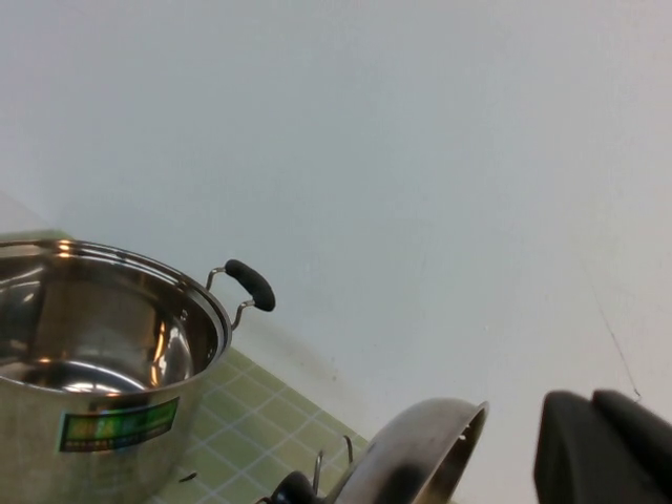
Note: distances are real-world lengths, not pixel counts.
<question>How far from point (x=126, y=170) is point (x=397, y=182)? Round it. Tell me briefly.</question>
<answer>Just about 0.38 m.</answer>
<question>Point (x=295, y=120) — depth? Round it. Tell me briefly.</question>
<answer>It's about 0.65 m away.</answer>
<question>I want to know how far point (x=213, y=362) is from the camera. Round it. Tell me briefly.</question>
<answer>Roughly 0.49 m.</answer>
<question>How long would a straight line from point (x=213, y=362) to point (x=407, y=33) be? Round it. Tell me briefly.</question>
<answer>Close to 0.32 m.</answer>
<question>What's the distance to point (x=660, y=140) from the camera position? Round it. Tell me briefly.</question>
<answer>0.47 m.</answer>
